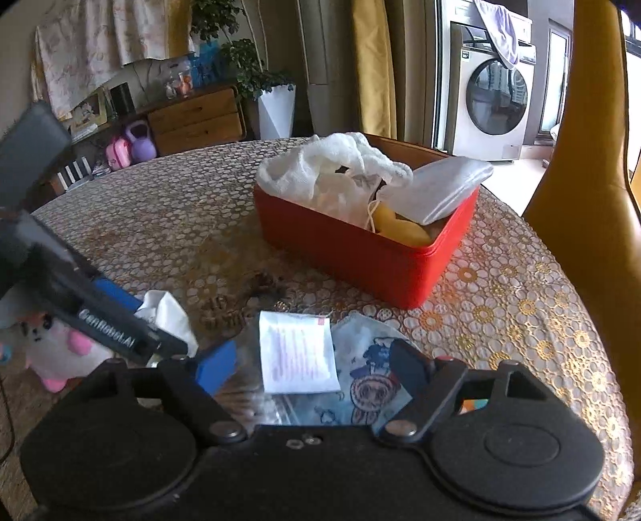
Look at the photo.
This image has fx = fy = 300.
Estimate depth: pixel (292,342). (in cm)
17.7
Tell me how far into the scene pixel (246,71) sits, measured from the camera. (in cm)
130.9
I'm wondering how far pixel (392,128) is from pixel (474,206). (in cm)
128.4
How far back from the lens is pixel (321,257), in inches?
10.3
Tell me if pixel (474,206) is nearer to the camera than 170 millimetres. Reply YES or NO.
NO
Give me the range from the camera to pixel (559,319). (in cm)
20.2
